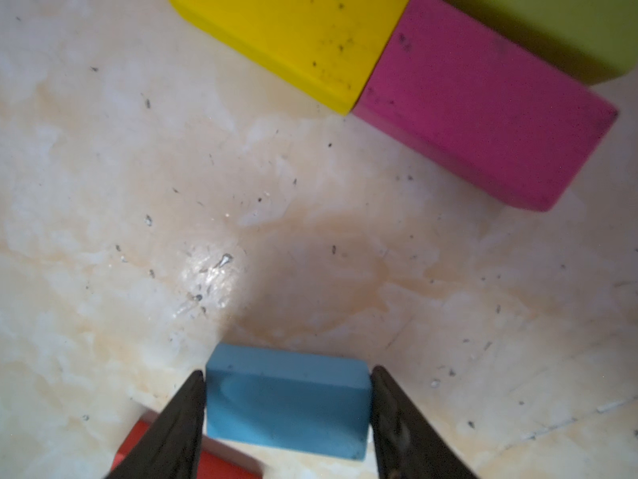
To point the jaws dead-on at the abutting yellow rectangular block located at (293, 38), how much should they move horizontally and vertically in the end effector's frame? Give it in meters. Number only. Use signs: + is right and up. (0.003, 0.100)
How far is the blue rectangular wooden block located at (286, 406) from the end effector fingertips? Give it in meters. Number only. 0.006
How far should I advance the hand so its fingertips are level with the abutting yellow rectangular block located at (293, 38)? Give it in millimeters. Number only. 23
